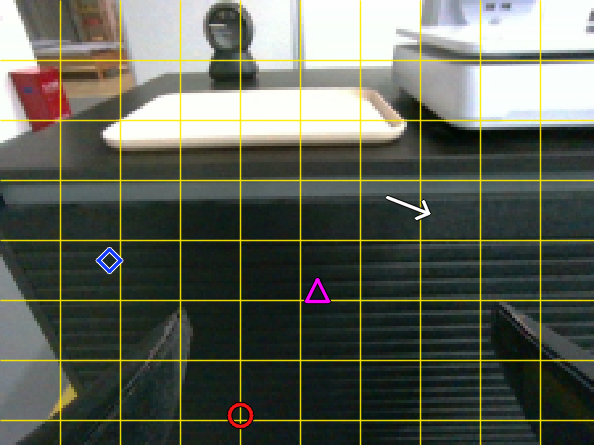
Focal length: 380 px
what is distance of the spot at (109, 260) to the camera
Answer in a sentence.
From where the picture was taken, the spot at (109, 260) is about 37.1 cm away.
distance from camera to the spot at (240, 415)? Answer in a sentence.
The photo places the spot at (240, 415) at a depth of 46.7 cm.
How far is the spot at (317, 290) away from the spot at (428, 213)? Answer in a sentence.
Measured in 3D, the distance from the spot at (317, 290) to the spot at (428, 213) is 13.3 cm.
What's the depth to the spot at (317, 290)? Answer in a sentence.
The z-distance from the camera to the spot at (317, 290) is 38.2 cm.
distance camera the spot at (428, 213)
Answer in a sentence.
Relative to the camera, the spot at (428, 213) sits at a depth of 34.3 cm.
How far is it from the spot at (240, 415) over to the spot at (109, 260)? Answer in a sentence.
Measured point to point, the spot at (240, 415) and the spot at (109, 260) are 25.3 cm apart.
